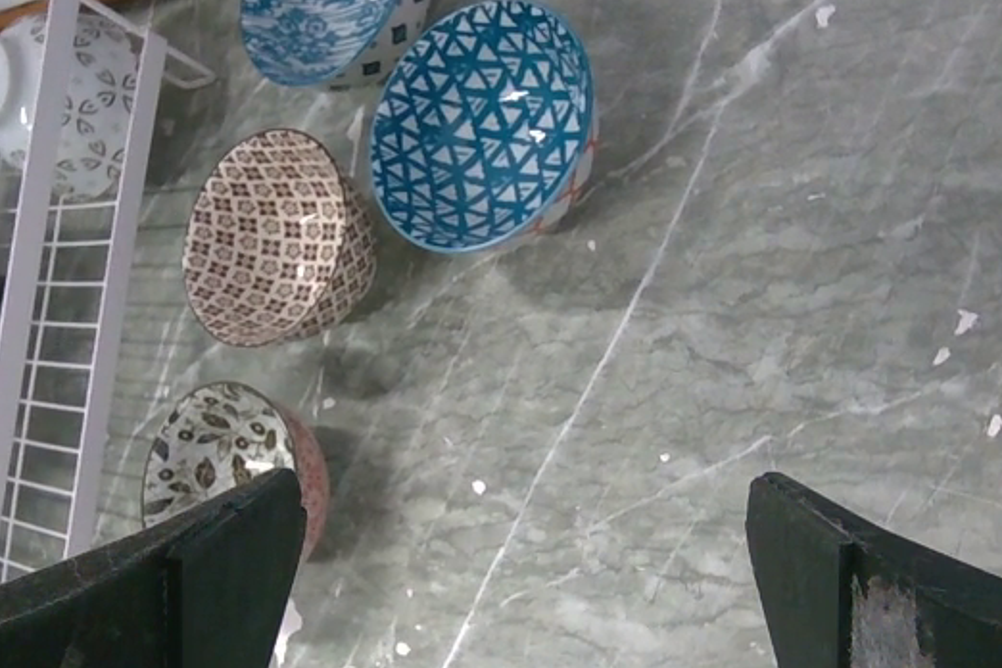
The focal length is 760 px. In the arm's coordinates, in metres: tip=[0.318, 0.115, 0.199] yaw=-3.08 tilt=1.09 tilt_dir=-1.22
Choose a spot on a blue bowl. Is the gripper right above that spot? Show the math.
Blue bowl: pixel (484, 119)
Where the gripper would land: (757, 491)
Offset right in the picture ~ -0.126 m
Offset up in the picture ~ 0.185 m
Picture right, in the arm's axes = (cos(yaw), sin(yaw)) = (cos(-3.08), sin(-3.08)) = (-0.998, -0.062)
Picture up, in the arm's axes = (-sin(yaw), cos(yaw)) = (0.062, -0.998)
Move = offset right * picture right + offset up * picture up = -0.126 * (-0.998, -0.062) + 0.185 * (0.062, -0.998) = (0.137, -0.177) m
Target = tip + move = (0.318, 0.115) + (0.137, -0.177) = (0.455, -0.062) m
Distance to move = sqrt(0.137**2 + (-0.177)**2) = 0.224 m
Lined up (within 0.02 m)? 0.224 >= 0.02, so no
